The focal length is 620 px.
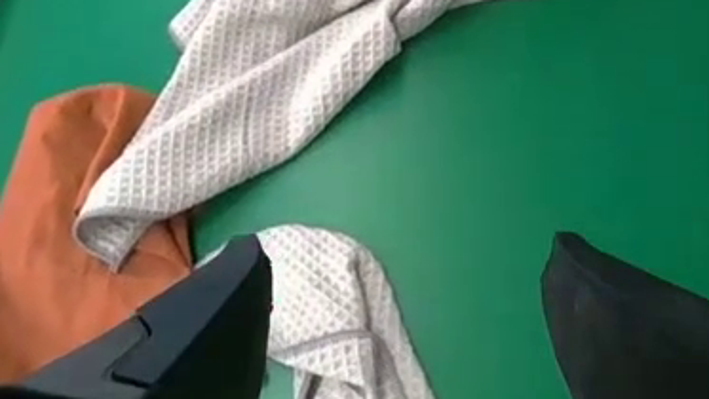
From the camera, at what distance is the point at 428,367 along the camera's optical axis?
0.365 metres

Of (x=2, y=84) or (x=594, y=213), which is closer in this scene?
(x=594, y=213)

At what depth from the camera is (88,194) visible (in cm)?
39.1

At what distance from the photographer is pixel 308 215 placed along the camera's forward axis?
0.414 m

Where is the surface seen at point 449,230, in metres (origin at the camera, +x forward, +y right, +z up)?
(0.398, 0.061, -0.020)

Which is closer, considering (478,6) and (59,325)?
(59,325)

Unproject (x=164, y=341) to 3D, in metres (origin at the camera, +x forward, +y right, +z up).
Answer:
(0.068, -0.021, -0.015)

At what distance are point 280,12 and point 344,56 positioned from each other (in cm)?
5.8

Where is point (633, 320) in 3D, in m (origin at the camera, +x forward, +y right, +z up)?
(0.077, 0.034, -0.015)

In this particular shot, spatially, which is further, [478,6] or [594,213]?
[478,6]

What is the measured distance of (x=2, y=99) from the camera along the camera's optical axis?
492 millimetres

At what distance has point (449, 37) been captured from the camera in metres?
0.461

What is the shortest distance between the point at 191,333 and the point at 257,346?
0.98 inches

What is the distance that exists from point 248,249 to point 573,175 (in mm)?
345

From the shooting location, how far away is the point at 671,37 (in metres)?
0.437

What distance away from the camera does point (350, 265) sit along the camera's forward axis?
372 millimetres

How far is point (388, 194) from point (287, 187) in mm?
70

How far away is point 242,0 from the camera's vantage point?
1.397ft

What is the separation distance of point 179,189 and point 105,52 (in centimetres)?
18.1

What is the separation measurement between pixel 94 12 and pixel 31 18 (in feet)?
0.194

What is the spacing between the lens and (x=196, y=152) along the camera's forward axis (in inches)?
15.92
